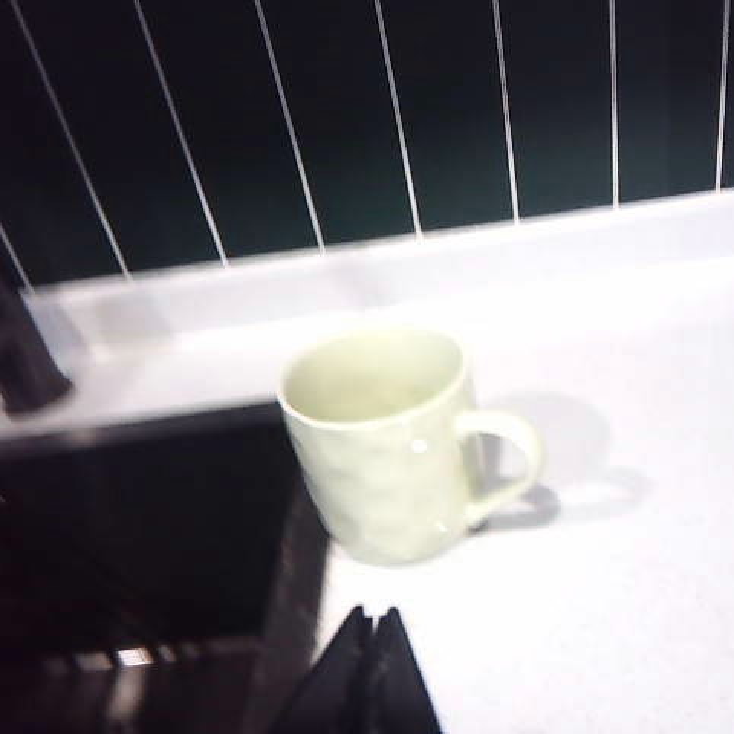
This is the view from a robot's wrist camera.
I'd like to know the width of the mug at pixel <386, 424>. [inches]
3.6
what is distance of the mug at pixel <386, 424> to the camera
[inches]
11.1
